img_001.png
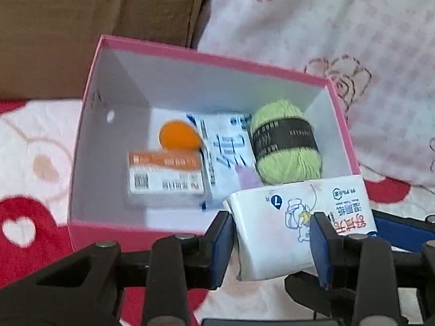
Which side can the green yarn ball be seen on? right
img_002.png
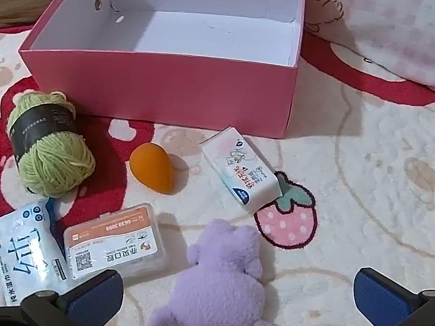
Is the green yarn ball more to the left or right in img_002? left
